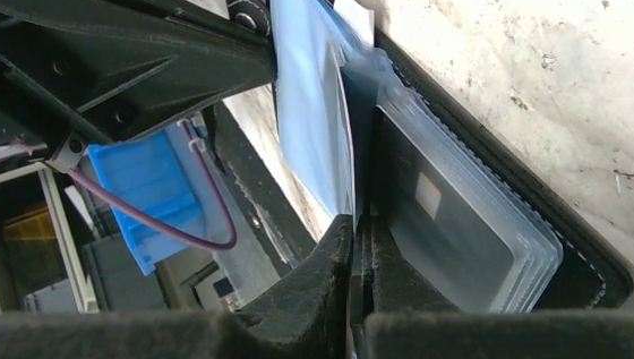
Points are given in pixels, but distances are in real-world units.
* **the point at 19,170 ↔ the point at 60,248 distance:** 509 mm
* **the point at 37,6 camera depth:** 174 mm
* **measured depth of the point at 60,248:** 2464 mm
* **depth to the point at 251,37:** 195 mm
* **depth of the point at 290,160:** 219 mm
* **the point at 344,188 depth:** 173 mm
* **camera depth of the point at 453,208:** 117 mm
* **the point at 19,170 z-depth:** 2659 mm
